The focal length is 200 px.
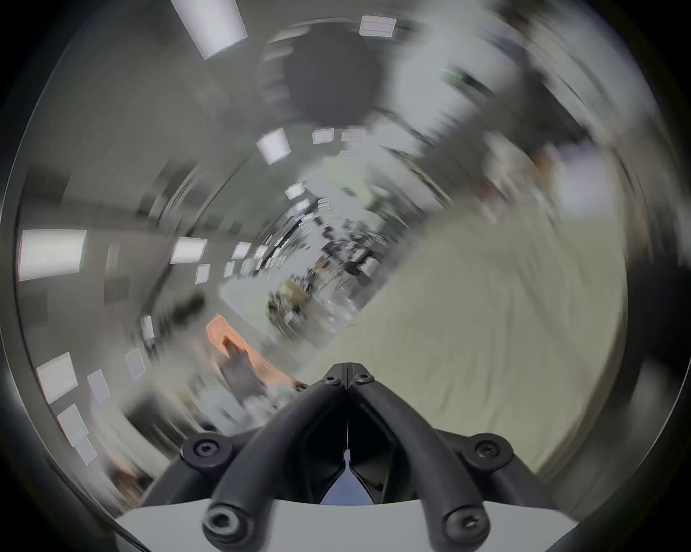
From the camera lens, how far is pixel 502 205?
0.658 metres

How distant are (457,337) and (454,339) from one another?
0.038 feet

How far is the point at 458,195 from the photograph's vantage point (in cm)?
113.4

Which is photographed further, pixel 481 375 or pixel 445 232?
pixel 445 232

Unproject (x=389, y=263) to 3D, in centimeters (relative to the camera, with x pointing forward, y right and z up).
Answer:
(343.8, 74.3, 22.1)

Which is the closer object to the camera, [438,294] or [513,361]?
[513,361]

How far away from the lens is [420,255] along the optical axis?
1119 millimetres

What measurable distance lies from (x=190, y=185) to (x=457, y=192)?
11.859 ft

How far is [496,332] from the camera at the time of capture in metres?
0.378

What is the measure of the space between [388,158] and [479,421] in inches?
132.53

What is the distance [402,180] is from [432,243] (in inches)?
99.38

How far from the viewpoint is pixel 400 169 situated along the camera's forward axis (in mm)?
2863

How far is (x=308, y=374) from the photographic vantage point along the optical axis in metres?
1.024

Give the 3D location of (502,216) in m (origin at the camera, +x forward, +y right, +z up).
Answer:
(0.637, 0.623, 0.238)

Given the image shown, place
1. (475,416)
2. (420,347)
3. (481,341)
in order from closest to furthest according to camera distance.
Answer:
(475,416) < (481,341) < (420,347)

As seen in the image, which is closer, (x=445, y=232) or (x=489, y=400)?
(x=489, y=400)

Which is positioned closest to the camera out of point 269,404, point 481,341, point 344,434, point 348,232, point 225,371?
point 344,434

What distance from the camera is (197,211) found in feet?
10.078

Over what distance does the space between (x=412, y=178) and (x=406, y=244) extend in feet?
3.706

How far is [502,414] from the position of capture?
229 millimetres

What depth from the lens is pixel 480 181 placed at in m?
0.882

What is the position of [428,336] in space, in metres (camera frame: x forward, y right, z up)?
(0.574, 0.250, -0.184)

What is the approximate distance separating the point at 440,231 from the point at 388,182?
2.978 meters
